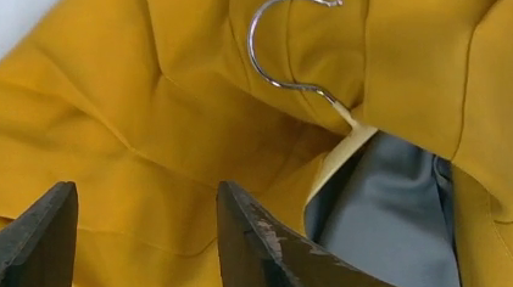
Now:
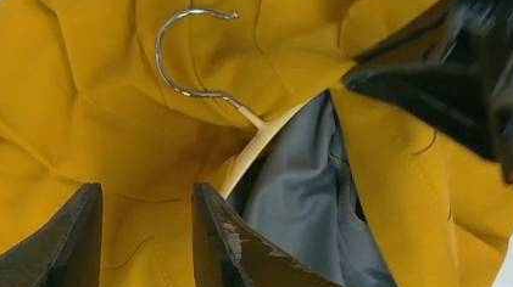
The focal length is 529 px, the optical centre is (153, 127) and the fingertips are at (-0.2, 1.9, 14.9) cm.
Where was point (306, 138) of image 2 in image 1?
[409, 143]
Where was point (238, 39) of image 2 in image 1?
[342, 30]
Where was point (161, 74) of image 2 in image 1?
[251, 61]
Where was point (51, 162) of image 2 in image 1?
[131, 141]
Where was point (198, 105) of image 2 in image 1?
[285, 97]
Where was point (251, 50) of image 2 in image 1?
[356, 43]
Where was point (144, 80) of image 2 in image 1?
[231, 66]
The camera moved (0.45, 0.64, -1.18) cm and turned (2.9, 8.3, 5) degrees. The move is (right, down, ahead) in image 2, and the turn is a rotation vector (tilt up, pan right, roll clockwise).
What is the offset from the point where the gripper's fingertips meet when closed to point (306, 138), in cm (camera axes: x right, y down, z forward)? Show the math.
Match in image 1: (409, 143)
Lens distortion: small, but the shift is too small to rely on once the turn is undone
Depth ≈ 30.3 cm
Right of the camera = (x - centre x) * depth / focal length = (306 - 153) * 30.3 / 529 = 8.8 cm
Down from the camera = (y - centre y) * depth / focal length = (138 - 127) * 30.3 / 529 = 0.6 cm
Offset = (right, down, depth) - fingertips = (8.8, 0.6, 30.3) - (-0.2, 1.9, 14.9) = (9.0, -1.3, 15.4) cm
Between the fingers? no
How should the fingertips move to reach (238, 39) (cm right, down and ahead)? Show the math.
Match in image 1: (342, 30)
Lens distortion: small, but the shift is too small to rely on once the turn is undone
Depth ≈ 29.2 cm
Right of the camera = (x - centre x) * depth / focal length = (238 - 153) * 29.2 / 529 = 4.7 cm
Down from the camera = (y - centre y) * depth / focal length = (39 - 127) * 29.2 / 529 = -4.9 cm
Offset = (right, down, depth) - fingertips = (4.7, -4.9, 29.2) - (-0.2, 1.9, 14.9) = (4.9, -6.8, 14.3) cm
Between the fingers? no
